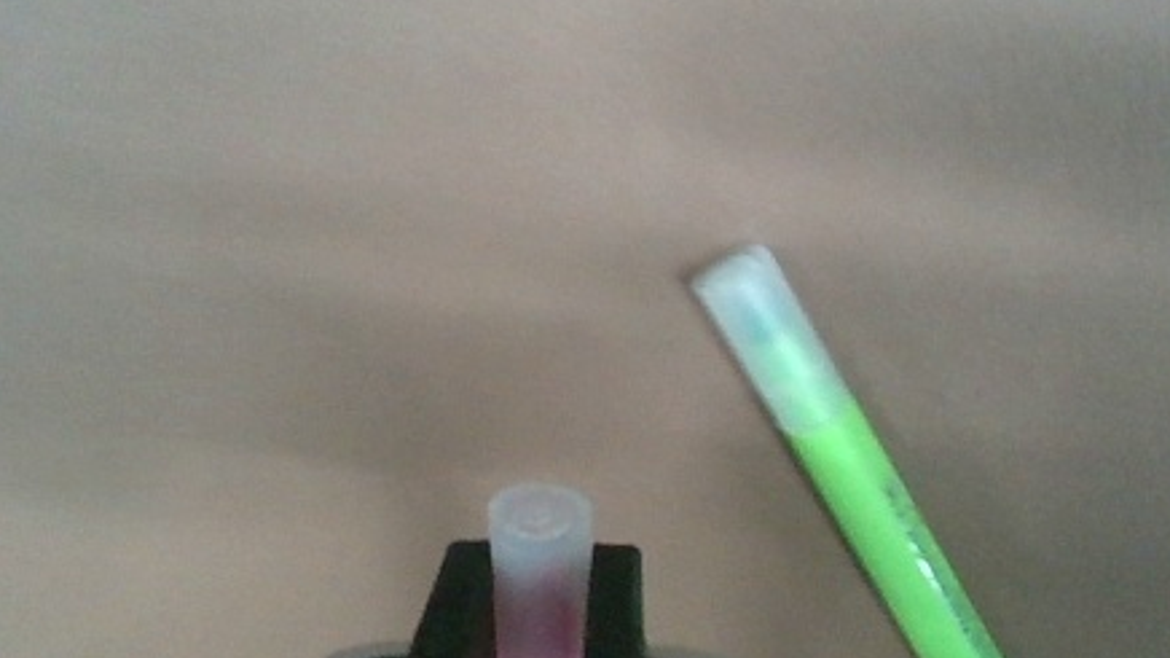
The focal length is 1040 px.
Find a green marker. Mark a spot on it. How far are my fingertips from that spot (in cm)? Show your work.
Where the fingertips would meet: at (541, 649), depth ≈ 16.4 cm
Green marker: at (744, 291), depth ≈ 20.3 cm
Forward = object depth − fingertip depth = 20.3 − 16.4 = 3.9 cm
Right of the fingertips ≈ 3.7 cm
Down from the fingertips ≈ -5.5 cm
Total distance = √(forward² + right² + down²) = √(3.9² + 3.7² + (-5.5)²) = 7.7 cm
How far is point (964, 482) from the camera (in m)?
0.224
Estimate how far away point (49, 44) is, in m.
0.199
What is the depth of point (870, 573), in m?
0.226
